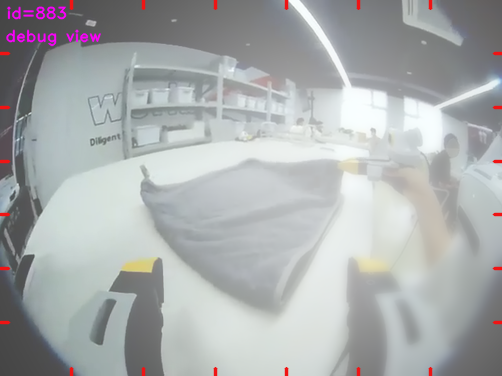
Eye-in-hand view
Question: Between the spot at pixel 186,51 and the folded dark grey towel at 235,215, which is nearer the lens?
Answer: folded dark grey towel at 235,215

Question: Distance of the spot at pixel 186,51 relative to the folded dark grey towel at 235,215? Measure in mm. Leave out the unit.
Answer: 3519

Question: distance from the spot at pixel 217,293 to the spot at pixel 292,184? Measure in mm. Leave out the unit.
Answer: 304

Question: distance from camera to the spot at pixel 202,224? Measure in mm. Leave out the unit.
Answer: 230

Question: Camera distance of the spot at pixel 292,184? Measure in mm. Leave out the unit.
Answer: 391

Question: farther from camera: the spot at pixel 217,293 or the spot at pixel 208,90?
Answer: spot at pixel 208,90

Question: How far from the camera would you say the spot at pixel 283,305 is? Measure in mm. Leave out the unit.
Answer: 129

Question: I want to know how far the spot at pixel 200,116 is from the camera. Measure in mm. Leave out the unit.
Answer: 2918

